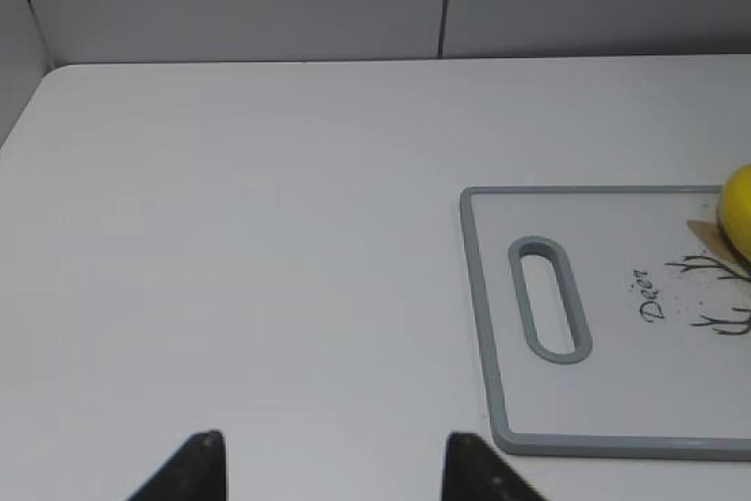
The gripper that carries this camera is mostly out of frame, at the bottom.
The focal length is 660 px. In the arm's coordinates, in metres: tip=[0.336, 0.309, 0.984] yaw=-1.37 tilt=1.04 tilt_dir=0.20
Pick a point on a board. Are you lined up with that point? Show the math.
Board: pixel (650, 378)
Where the gripper would land if lowered vertically: below the picture
Gap right in the picture ≈ 0.192 m
Gap up in the picture ≈ 0.167 m
Picture right, in the arm's axes = (cos(yaw), sin(yaw)) = (cos(-1.37), sin(-1.37)) = (0.199, -0.980)
Picture up, in the arm's axes = (-sin(yaw), cos(yaw)) = (0.980, 0.199)
Move = gap right × picture right + gap up × picture up = 0.192 × (0.199, -0.980) + 0.167 × (0.980, 0.199) = (0.202, -0.155) m
New position = tip + move = (0.336, 0.309) + (0.202, -0.155) = (0.538, 0.154) m
Length of the move = √(0.202² + (-0.155)²) = 0.255 m
Lined up (within 0.02 m)? 0.255 ≥ 0.02, so no
